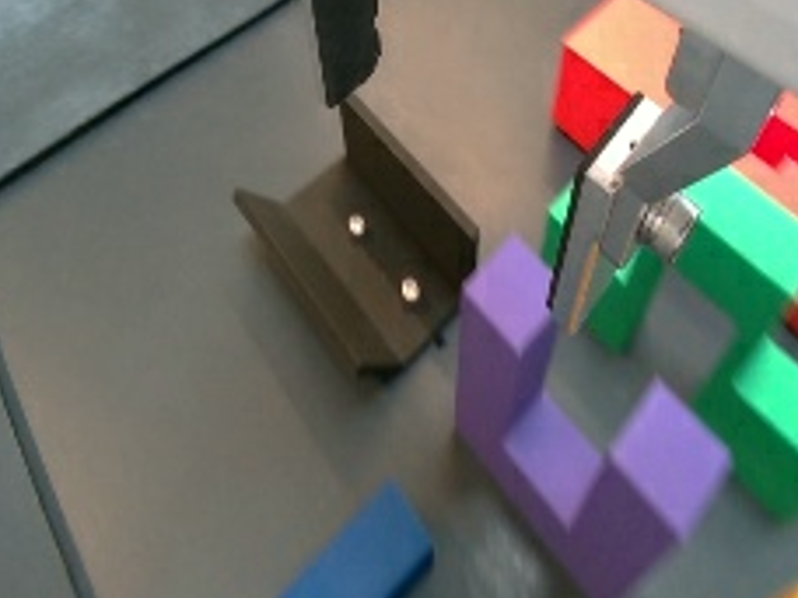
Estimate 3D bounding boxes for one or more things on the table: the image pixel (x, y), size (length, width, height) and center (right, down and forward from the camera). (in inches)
1. purple block: [505, 330], [1.3, 1.2, 3.9], [1.9, 1.0, 9.9] in

